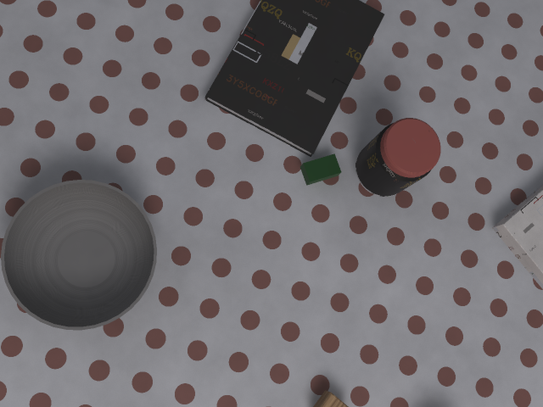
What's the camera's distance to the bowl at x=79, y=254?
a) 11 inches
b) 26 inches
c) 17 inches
b) 26 inches
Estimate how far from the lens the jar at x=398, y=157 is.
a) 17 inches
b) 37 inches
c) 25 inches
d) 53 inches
c) 25 inches
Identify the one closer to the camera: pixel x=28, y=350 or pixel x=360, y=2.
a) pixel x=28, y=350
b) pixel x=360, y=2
a) pixel x=28, y=350
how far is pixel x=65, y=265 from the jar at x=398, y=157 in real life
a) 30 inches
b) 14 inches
b) 14 inches
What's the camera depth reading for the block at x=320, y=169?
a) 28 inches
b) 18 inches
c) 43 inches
a) 28 inches
